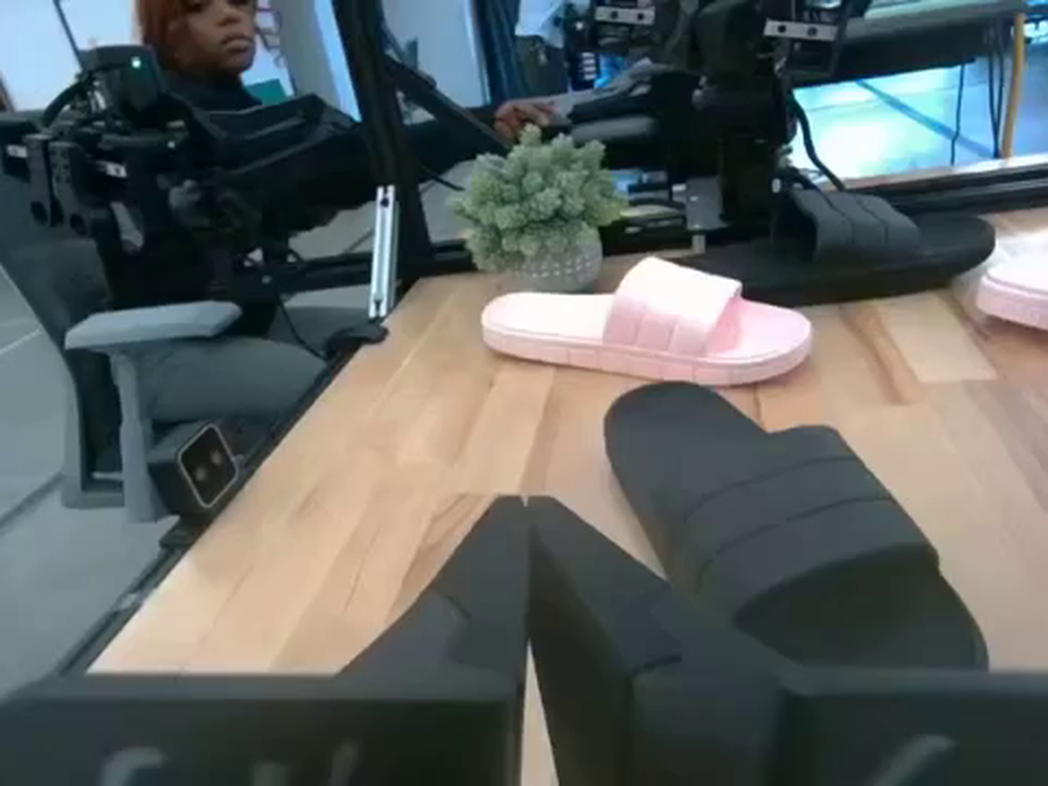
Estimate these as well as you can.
Could you tell me whether the small green plant would fit into a gap 30 cm wide?
Answer: yes
How far is the black slide seen at (848, 249) from where the picture was taken? Answer in centimeters.
Answer: 53.4 cm
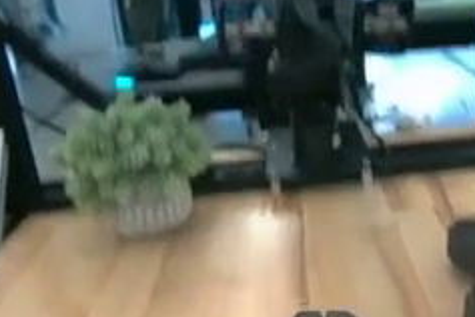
How far is the small green plant from where the picture was taken? Answer in centimeters.
Answer: 62.1 cm
